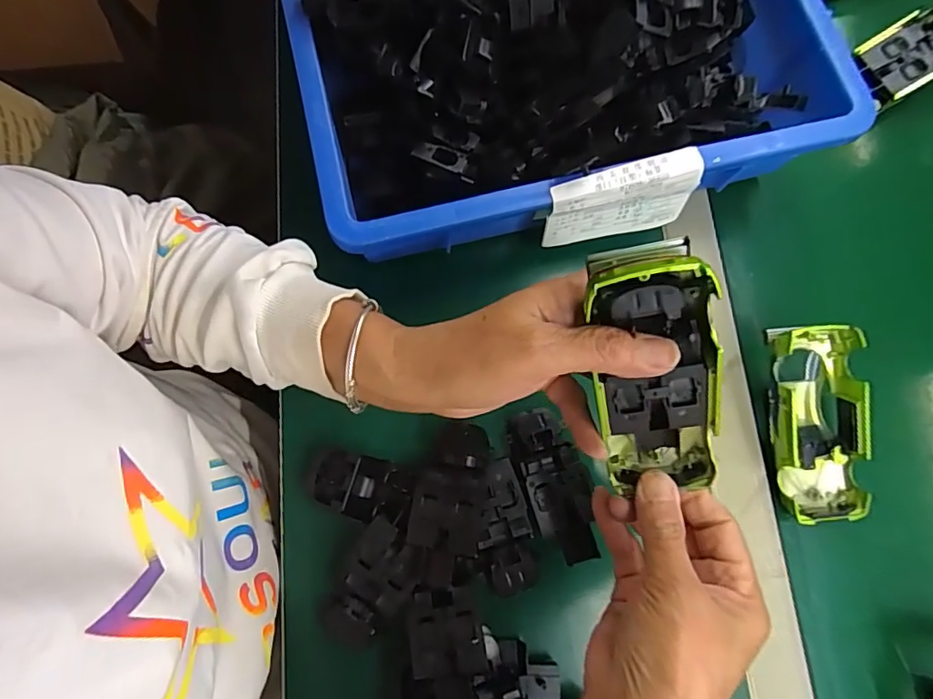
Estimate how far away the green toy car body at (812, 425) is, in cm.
35.6
